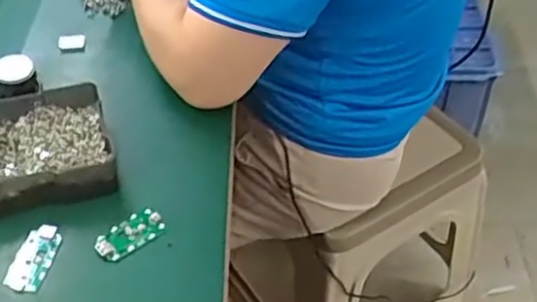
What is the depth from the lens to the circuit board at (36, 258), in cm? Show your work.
Edges: (53, 225), (17, 292)
Real span across the view ≈ 6.6 cm
Apparent span = √((53 - 17)² + (292 - 225)²) = 76 px
Focal length ≈ 670 px
Distance from the camera = focal length × real span / apparent span = 670 × 6.6 / 76 = 58.2 cm
